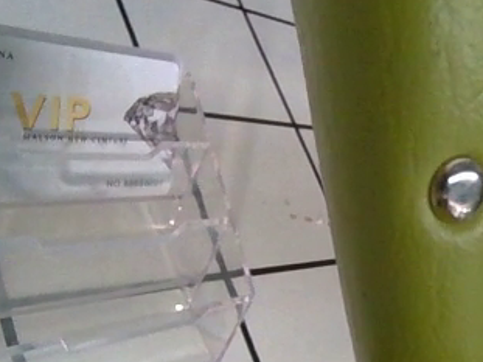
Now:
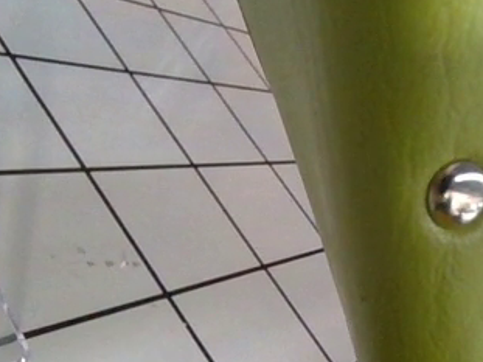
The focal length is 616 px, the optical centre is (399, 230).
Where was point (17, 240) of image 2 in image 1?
[236, 183]
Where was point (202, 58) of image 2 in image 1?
hidden
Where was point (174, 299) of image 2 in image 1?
hidden
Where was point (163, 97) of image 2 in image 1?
hidden
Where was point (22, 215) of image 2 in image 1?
[242, 160]
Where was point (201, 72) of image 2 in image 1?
hidden
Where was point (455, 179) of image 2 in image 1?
moved
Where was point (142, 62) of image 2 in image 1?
hidden
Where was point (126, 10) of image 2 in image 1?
out of view
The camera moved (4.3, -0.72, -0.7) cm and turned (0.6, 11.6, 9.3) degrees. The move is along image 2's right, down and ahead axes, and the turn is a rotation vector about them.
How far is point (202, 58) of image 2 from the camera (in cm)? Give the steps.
Same point in image 1: hidden, so can't triangulate
Estimated depth: about 61.1 cm
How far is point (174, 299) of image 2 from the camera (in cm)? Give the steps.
Same point in image 1: hidden, so can't triangulate
Estimated depth: about 37.9 cm
